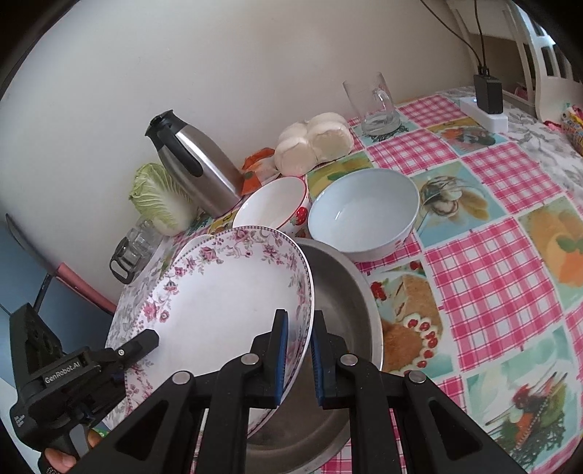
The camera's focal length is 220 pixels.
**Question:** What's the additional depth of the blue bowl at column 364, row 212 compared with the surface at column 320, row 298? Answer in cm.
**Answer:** 3.6 centimetres

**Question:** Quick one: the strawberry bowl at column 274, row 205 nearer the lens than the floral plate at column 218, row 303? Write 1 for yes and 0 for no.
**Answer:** 0

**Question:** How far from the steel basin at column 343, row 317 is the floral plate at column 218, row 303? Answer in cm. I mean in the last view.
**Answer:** 10.3 centimetres

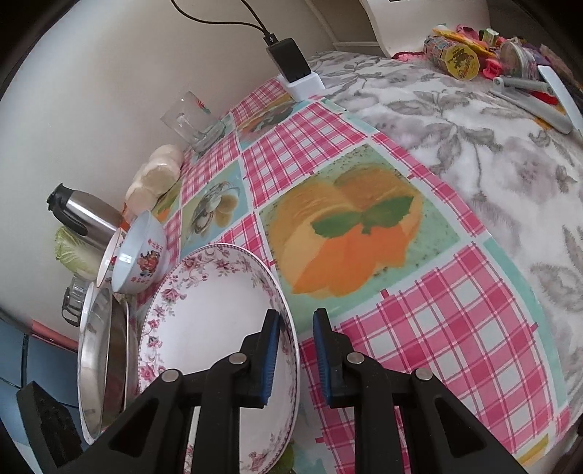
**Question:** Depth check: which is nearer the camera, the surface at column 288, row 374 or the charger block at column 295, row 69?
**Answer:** the surface at column 288, row 374

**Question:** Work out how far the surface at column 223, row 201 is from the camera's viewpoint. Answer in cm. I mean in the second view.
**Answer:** 23.9 centimetres

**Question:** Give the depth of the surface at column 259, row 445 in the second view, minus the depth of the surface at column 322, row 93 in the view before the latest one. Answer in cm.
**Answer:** -34.5 centimetres

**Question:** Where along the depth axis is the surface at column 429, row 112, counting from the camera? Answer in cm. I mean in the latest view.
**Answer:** 14.4 centimetres

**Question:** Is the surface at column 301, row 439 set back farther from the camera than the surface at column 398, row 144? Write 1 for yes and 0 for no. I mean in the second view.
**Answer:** 0

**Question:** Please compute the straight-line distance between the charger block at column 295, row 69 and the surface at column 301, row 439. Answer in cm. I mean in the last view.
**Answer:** 39.1 centimetres

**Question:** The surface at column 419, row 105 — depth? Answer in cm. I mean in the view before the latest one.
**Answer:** 35.5 centimetres

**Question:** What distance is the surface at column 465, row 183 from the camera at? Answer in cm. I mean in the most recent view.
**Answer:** 10.9 centimetres

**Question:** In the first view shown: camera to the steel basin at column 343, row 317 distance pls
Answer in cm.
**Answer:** 17.3 centimetres

